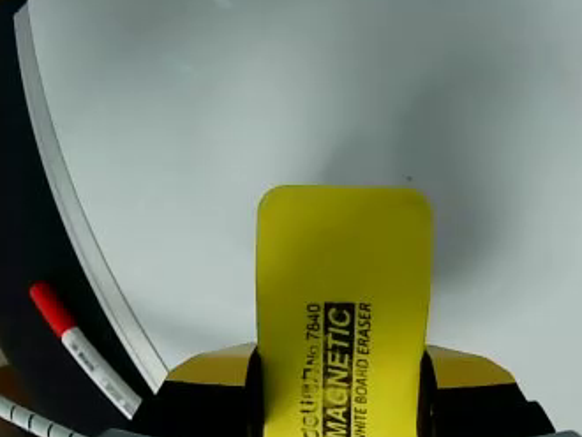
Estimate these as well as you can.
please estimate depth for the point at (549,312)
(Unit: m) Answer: About 0.159 m.
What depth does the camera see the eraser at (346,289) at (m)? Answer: About 0.094 m.
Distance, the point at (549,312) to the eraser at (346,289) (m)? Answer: About 0.142 m.
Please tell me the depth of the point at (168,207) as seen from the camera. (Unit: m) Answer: About 0.188 m.
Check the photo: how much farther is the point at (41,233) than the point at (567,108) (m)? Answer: About 0.043 m.
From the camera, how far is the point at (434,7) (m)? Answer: About 0.174 m.
